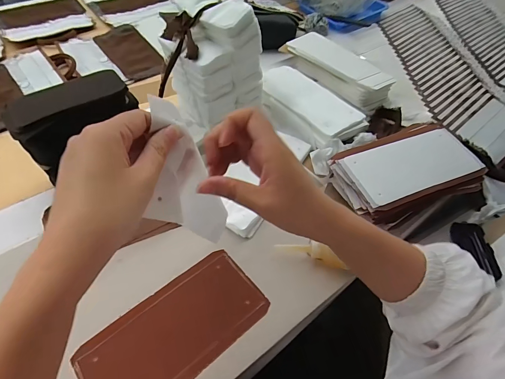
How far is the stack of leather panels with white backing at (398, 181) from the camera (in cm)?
59.3
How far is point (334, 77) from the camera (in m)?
0.77
